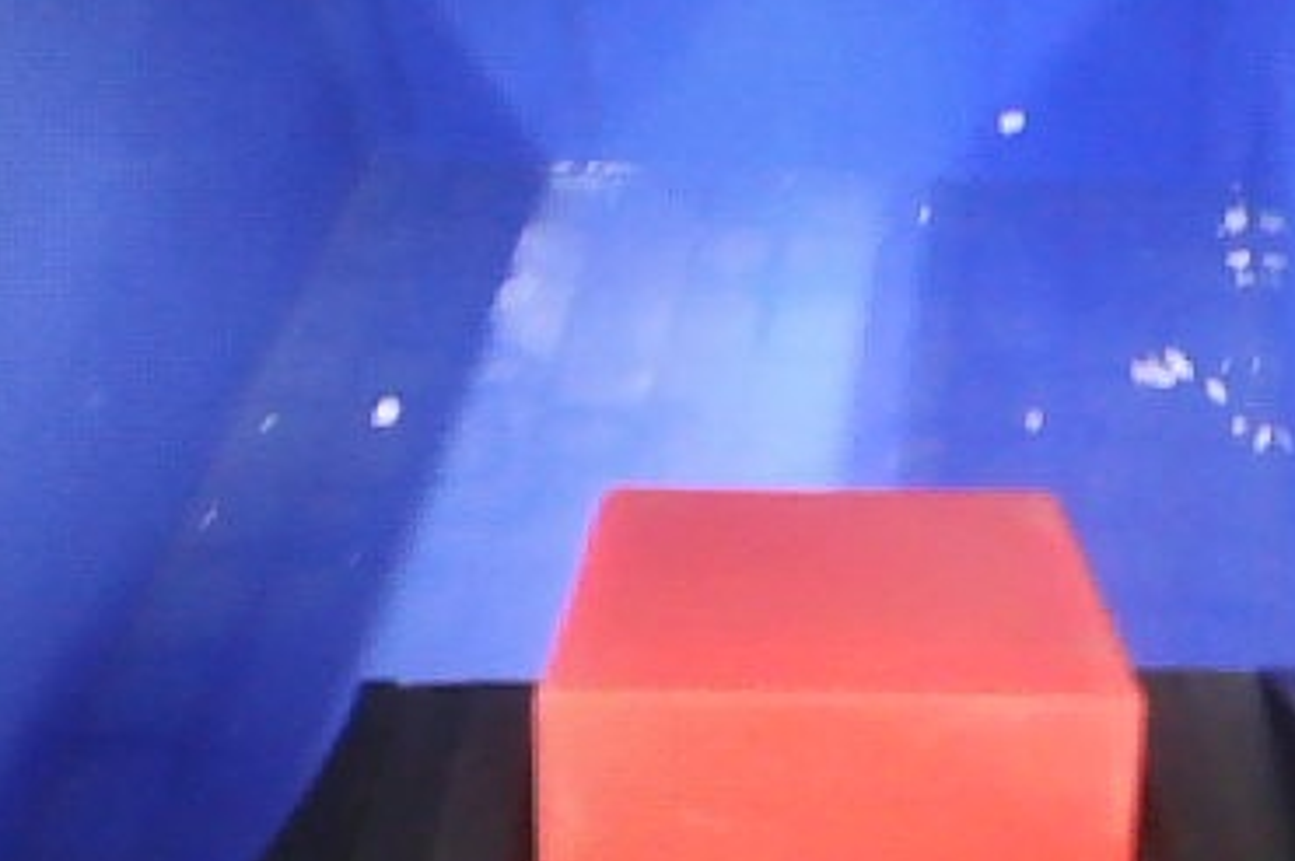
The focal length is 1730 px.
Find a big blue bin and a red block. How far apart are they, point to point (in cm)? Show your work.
Big blue bin: pixel (463, 113), depth ≈ 60.5 cm
Red block: pixel (845, 719), depth ≈ 10.0 cm
Difference in the image plane ≈ 16.2 cm
Depth difference = 60.5 - 10.0 = 50.5 cm
Total distance = sqrt(difference in the image plane^2 + depth difference^2) = sqrt(16.2^2 + 50.5^2) = 53.0 cm
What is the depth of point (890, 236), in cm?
57.7
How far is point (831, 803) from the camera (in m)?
0.101
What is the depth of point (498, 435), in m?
0.516
